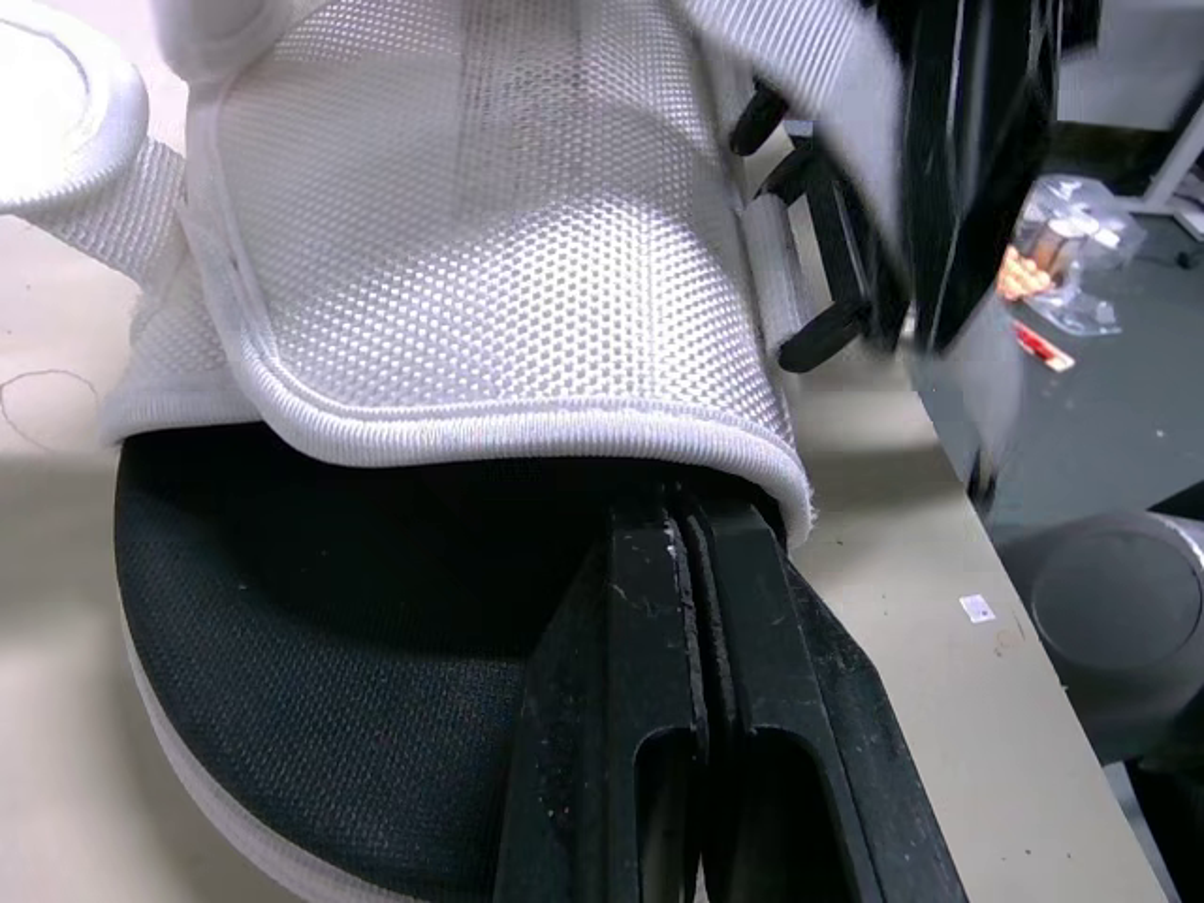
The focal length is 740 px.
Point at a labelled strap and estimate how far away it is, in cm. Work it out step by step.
Pixel: (119, 224)
Edges: (84, 251), (147, 140)
Span in the image = √((147 - 84)² + (251 - 140)²) = 128 px
Actual span ≈ 1.9 cm
Distance from the camera = focal length · actual span / span in the image = 740 · 1.9 / 128 = 11.0 cm
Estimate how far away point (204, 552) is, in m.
0.10
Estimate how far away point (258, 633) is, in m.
0.09
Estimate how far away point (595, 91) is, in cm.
10.0
